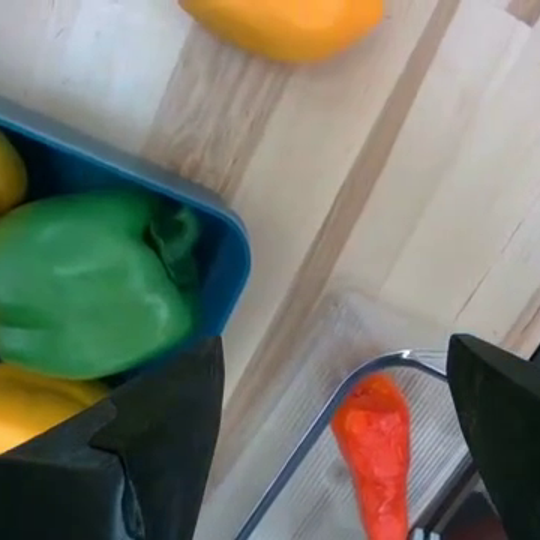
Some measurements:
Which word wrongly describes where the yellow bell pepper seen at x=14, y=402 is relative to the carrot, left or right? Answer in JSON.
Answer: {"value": "right"}
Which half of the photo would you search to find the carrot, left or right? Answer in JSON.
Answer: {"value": "right"}
